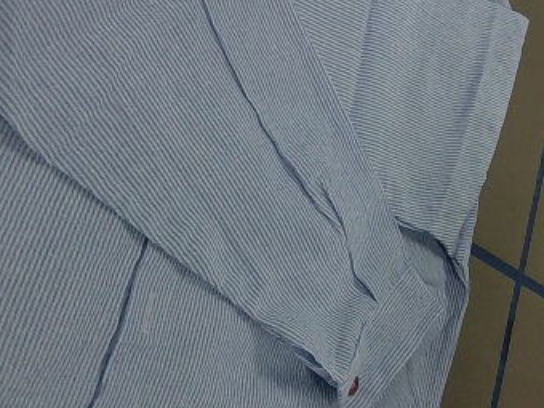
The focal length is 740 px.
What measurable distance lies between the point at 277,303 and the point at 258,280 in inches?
0.79

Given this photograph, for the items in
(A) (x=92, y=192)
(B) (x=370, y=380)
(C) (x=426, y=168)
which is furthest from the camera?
(C) (x=426, y=168)

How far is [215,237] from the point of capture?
41.0 centimetres

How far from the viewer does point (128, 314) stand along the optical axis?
374 mm

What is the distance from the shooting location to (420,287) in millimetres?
520

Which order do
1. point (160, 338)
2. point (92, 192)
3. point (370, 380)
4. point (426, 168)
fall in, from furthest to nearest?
point (426, 168)
point (370, 380)
point (160, 338)
point (92, 192)

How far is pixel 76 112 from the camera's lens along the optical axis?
13.96 inches

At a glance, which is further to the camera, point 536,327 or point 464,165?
point 536,327

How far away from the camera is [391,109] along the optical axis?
1.667 ft

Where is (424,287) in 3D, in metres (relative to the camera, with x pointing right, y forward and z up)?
(0.109, 0.524, -0.059)

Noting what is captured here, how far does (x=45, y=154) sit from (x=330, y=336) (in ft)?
0.685

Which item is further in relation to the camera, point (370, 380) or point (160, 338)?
point (370, 380)

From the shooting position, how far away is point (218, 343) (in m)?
0.413

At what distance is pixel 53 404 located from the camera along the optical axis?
1.155 feet

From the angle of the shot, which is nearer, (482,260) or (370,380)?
(370,380)

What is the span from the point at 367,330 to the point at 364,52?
0.183m

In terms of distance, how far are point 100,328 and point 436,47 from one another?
1.064 feet

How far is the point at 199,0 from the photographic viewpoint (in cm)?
40.0

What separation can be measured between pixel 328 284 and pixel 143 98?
0.568 ft

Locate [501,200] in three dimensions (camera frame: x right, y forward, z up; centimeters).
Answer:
(19.4, 61.8, 0.3)

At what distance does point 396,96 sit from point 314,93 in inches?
3.19

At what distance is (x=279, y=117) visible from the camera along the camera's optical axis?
43.9cm

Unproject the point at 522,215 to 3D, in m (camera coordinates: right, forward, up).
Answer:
(0.221, 0.643, -0.010)
